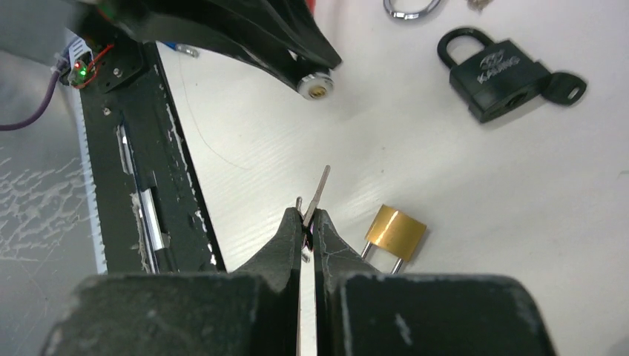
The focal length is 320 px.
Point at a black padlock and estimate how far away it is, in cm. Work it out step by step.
Location: (498, 79)
Endpoints: (481, 122), (520, 50)
Apparent span = √((520 - 481)² + (122 - 50)²) = 82 px
True span ≈ 6.1 cm
Depth = focal length · true span / apparent span = 320 · 6.1 / 82 = 23.8 cm
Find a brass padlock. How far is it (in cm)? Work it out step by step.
Location: (396, 231)
Endpoints: (369, 228), (413, 251)
Apparent span = √((413 - 369)² + (251 - 228)²) = 50 px
True span ≈ 3.6 cm
Depth = focal length · true span / apparent span = 320 · 3.6 / 50 = 23.0 cm
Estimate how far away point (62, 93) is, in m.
0.44
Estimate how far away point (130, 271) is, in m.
0.31
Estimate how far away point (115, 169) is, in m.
0.36
